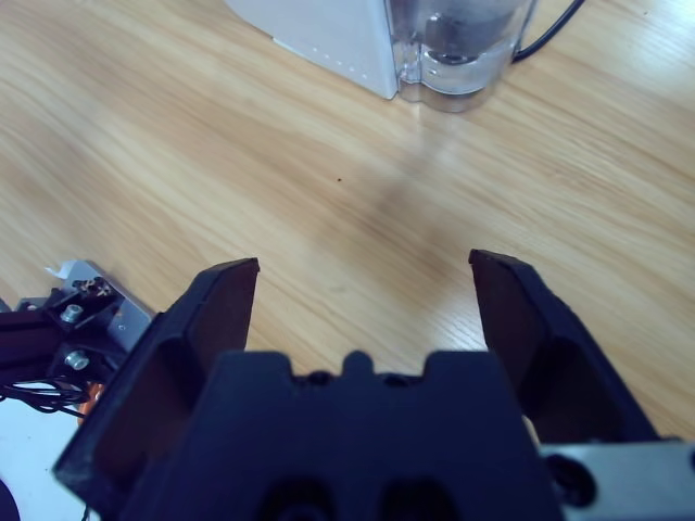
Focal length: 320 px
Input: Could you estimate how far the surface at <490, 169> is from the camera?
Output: 9.7 inches.
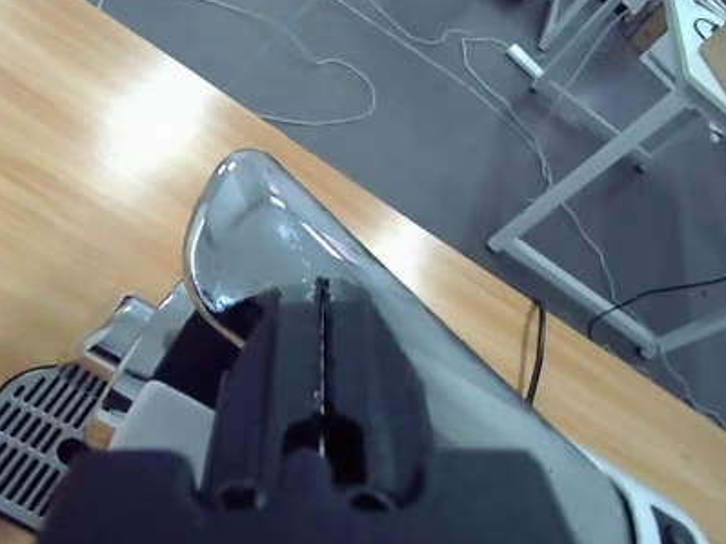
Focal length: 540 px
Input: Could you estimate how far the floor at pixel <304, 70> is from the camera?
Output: 77.2 inches.
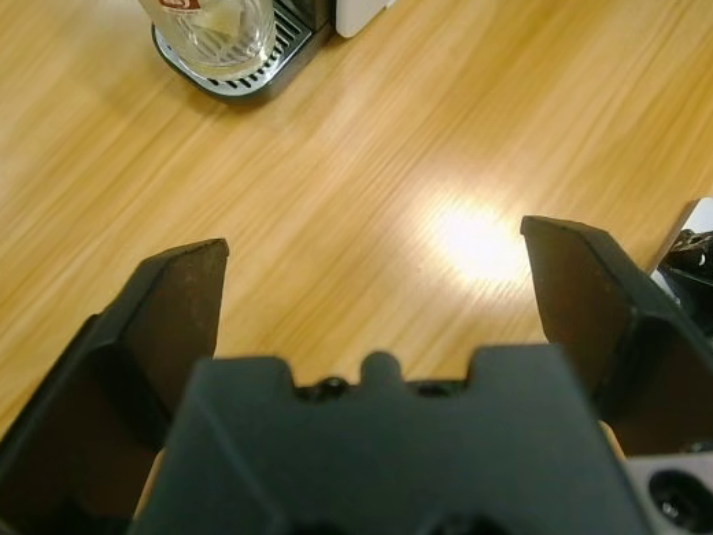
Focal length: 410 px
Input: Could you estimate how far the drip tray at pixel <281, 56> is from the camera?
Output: 10.2 inches.
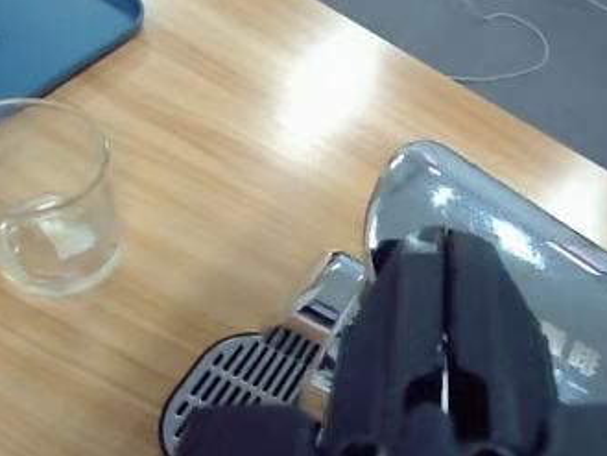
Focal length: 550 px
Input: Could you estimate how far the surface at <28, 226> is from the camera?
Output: 11.2 inches.
